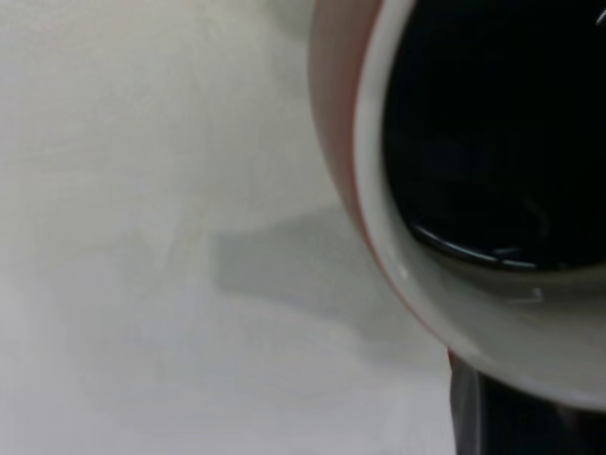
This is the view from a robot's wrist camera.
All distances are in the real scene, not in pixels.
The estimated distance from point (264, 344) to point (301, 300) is 24 mm.
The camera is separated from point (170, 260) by 201 mm.
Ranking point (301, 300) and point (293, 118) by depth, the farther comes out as point (301, 300).
